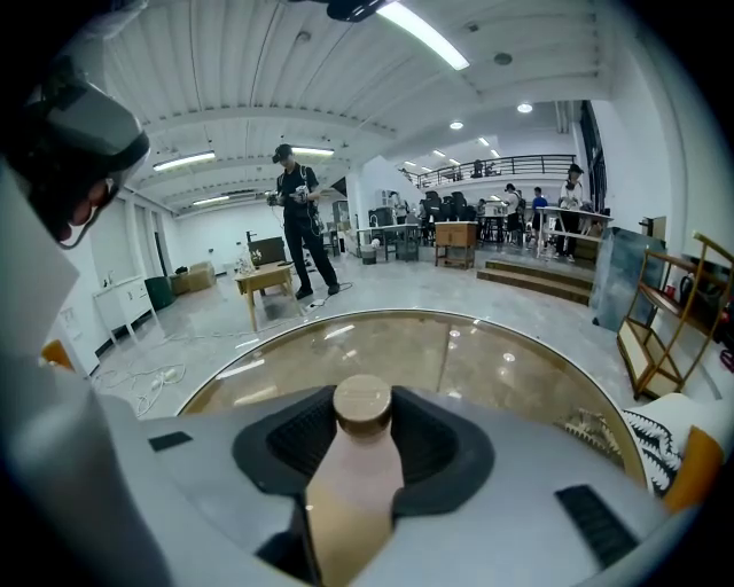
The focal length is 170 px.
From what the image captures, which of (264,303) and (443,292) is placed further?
(264,303)

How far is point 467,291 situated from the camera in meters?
1.668

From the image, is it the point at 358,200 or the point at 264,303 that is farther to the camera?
the point at 358,200

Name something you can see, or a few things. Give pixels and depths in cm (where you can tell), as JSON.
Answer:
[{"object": "person", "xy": [302, 218], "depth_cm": 163.9}, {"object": "container", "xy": [351, 483]}, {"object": "tan round cap", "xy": [362, 401]}]

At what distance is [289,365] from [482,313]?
1.388 meters

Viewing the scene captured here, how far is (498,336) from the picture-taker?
0.278 meters

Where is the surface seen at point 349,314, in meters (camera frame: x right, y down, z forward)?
(-0.040, 0.032, 0.391)

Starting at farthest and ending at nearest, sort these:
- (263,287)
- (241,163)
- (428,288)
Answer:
(241,163)
(428,288)
(263,287)

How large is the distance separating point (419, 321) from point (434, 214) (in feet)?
12.126

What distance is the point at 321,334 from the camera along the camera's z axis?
0.366 meters

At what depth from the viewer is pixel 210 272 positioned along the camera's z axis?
3504mm

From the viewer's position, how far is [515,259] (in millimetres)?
1973

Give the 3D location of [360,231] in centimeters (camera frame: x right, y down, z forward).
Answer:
(-15.2, -173.9, 414.8)

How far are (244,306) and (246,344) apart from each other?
98.9cm

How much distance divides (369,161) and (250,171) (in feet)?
10.338

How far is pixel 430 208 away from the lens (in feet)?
10.702

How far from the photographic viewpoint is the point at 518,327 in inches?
38.04

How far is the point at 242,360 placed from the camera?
0.893 ft
